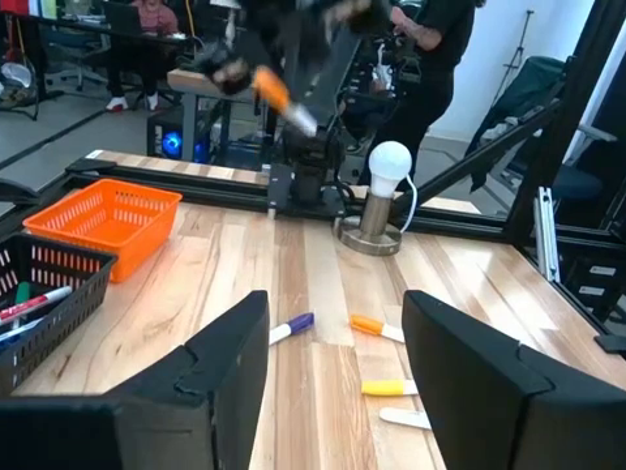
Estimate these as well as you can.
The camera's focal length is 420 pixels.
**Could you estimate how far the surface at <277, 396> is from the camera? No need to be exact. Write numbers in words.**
thirty-five centimetres

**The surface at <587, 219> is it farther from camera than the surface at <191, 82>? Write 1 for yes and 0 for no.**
1

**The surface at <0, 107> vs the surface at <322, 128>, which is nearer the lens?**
the surface at <322, 128>

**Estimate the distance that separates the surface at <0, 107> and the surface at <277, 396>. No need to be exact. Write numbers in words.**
four hundred twenty-two centimetres

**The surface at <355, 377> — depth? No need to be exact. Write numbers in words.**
thirty-nine centimetres

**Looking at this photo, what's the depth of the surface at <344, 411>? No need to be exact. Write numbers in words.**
thirty-five centimetres

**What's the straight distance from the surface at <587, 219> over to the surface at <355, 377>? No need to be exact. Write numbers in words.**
two hundred sixty-one centimetres

